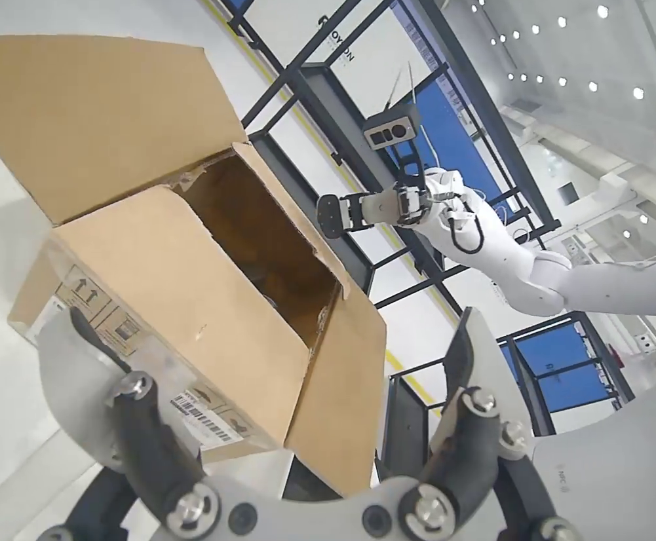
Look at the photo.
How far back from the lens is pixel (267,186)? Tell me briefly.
Roughly 405 millimeters.
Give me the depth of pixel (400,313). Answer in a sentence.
The depth is 2664 millimeters.
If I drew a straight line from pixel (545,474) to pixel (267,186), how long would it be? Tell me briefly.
Straight line: 545 millimeters.
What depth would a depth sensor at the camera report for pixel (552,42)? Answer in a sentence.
I'd say 4822 millimeters.
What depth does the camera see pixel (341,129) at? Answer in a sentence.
Pixel (341,129) sits about 910 millimeters away.
